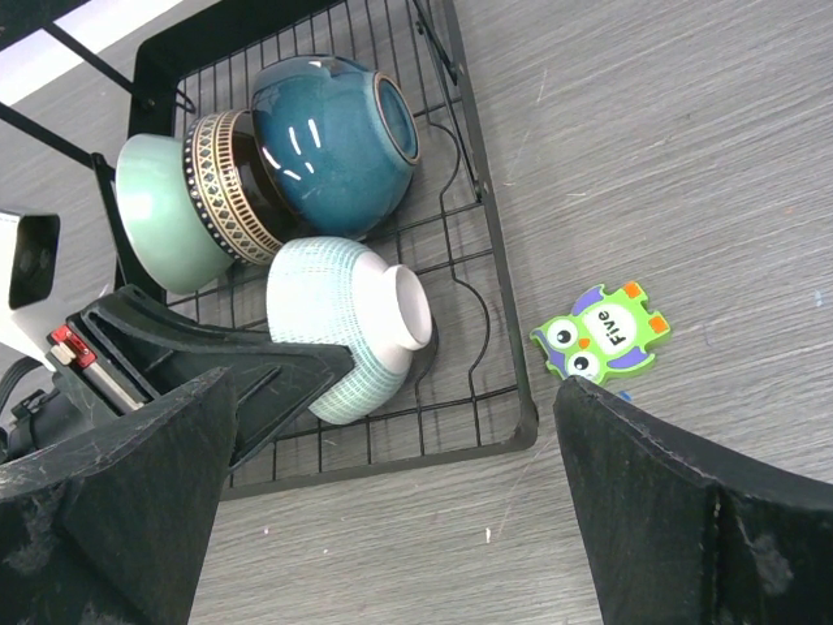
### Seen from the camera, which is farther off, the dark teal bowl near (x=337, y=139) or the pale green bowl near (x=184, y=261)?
pale green bowl

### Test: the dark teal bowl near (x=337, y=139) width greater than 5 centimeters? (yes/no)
yes

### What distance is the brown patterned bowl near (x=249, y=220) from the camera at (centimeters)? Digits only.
35.9

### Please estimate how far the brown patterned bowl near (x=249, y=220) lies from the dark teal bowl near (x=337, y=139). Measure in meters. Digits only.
0.081

